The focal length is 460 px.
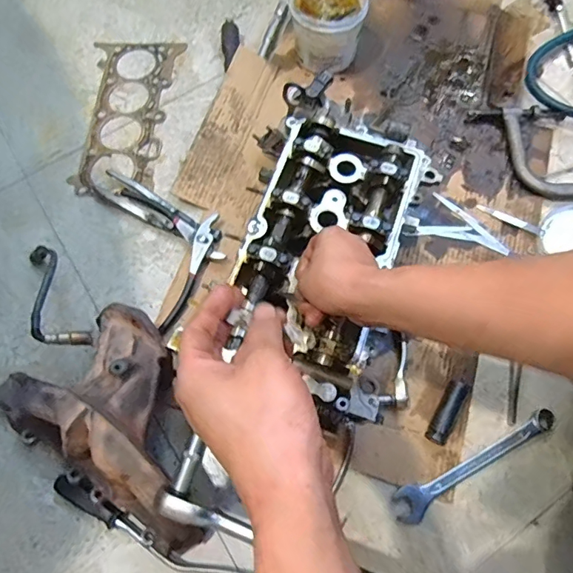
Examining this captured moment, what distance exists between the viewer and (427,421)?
568mm

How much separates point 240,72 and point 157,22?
235 millimetres

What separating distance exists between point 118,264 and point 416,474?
1.623 ft

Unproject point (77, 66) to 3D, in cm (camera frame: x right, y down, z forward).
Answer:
(-37.8, -39.8, 82.9)

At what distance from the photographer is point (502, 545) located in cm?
51.8

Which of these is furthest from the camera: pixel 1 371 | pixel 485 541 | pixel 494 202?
pixel 494 202

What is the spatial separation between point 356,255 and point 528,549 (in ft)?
1.326

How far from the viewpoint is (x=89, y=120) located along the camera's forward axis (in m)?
0.780

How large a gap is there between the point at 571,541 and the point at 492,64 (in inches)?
27.78

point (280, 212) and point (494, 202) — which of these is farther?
point (494, 202)

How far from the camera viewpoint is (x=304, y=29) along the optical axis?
71.6cm

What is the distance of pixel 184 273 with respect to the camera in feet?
2.150

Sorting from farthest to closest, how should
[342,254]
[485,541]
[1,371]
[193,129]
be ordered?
[193,129]
[1,371]
[485,541]
[342,254]

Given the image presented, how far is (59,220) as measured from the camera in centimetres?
70.7

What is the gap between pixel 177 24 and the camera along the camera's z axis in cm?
85.6

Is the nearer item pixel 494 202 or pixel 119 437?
pixel 119 437

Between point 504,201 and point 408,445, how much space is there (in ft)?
1.274

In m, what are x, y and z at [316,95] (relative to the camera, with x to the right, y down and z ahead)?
(0.041, -0.260, 0.623)

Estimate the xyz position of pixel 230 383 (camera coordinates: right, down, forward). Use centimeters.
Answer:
(-2.8, 4.9, 23.3)

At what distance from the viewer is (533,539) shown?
20.53 inches

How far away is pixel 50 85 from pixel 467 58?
29.02 inches

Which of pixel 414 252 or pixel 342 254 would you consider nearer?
pixel 342 254

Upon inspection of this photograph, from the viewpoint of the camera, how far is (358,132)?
59.2 cm
